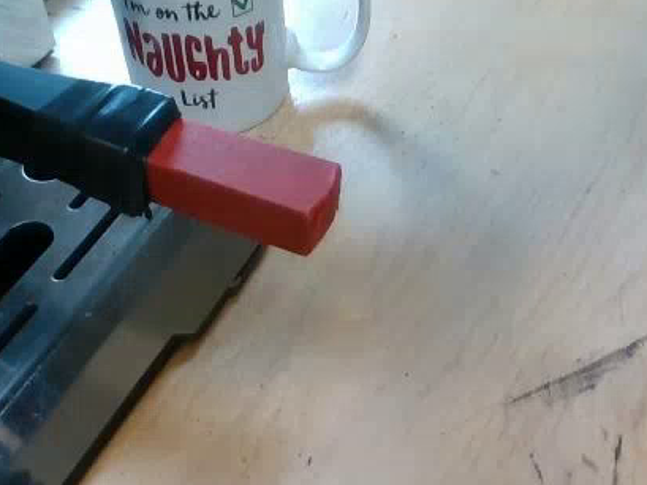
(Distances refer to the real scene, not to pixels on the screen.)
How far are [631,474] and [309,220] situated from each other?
189mm

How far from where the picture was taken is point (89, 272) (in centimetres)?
34.9

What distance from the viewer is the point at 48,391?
318 mm

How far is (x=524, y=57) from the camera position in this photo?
1.735ft

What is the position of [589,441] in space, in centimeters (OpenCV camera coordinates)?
(10.1, 7.5, 35.7)

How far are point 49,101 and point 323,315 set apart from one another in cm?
18.1

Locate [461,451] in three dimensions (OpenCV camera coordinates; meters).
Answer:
(0.052, 0.079, 0.356)

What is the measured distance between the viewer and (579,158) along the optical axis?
47.0 cm

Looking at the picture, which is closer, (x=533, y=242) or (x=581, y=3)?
(x=533, y=242)

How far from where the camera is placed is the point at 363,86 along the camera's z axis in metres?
0.52

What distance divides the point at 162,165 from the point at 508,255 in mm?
224

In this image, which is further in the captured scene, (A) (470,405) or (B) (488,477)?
(A) (470,405)

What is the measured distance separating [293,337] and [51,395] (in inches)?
4.41

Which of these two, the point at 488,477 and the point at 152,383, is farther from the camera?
the point at 152,383

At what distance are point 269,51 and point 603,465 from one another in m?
0.25

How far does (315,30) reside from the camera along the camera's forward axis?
0.55 metres

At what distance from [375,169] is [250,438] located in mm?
162

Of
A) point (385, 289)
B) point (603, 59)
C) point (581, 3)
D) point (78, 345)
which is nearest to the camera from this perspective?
point (78, 345)

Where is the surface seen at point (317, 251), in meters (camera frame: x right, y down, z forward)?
(-0.003, 0.004, 0.432)

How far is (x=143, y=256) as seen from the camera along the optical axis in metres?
0.36

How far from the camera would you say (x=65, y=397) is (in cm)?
32.0

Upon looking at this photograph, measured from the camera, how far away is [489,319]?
0.40m

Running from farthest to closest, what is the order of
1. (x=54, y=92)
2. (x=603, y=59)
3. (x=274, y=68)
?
(x=603, y=59)
(x=274, y=68)
(x=54, y=92)
